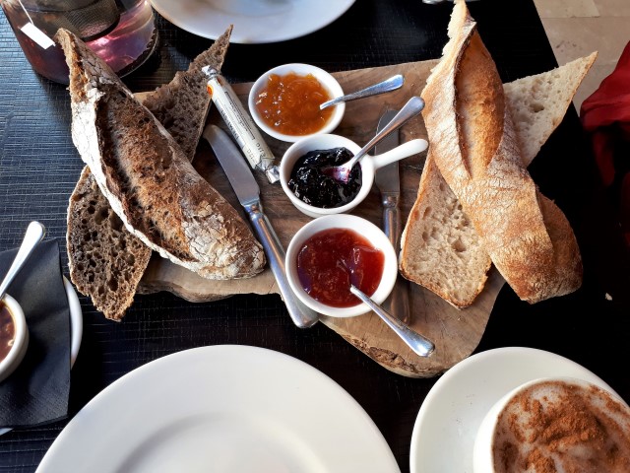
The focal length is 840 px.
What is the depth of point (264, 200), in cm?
70.1
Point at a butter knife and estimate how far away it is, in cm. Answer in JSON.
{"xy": [392, 215], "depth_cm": 69.6}
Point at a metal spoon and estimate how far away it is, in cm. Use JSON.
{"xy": [389, 128], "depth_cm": 70.2}
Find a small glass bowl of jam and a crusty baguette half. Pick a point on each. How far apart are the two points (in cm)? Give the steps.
Small glass bowl of jam: pixel (341, 264), depth ~ 65.3 cm
Crusty baguette half: pixel (101, 226), depth ~ 66.7 cm
Difference across the image ~ 19.1 cm
Depth difference = 66.7 - 65.3 = 1.4 cm
Distance = sqrt(difference across the image**2 + depth difference**2) = sqrt(19.1**2 + 1.4**2) = 19.2 cm
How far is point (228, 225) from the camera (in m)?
0.65
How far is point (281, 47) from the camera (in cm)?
79.9
